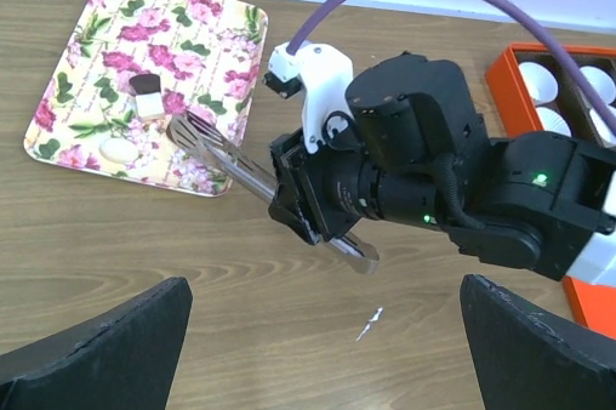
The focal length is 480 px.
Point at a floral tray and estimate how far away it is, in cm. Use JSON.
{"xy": [143, 23], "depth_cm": 58.2}
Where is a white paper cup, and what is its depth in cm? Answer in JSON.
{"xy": [539, 80], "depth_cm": 68.9}
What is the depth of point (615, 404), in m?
0.069
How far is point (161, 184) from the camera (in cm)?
49.5
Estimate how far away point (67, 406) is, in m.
0.082
